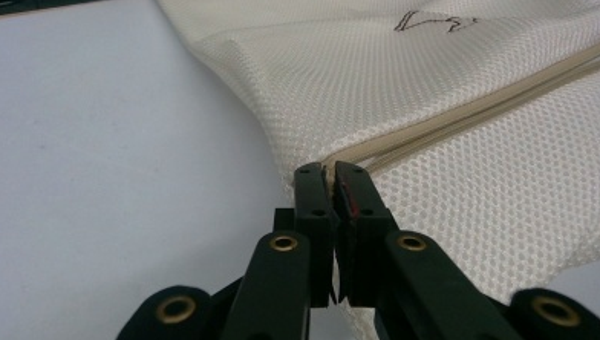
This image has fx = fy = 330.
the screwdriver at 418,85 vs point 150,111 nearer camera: Screwdriver not visible
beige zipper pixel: 492,103
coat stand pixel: Not found
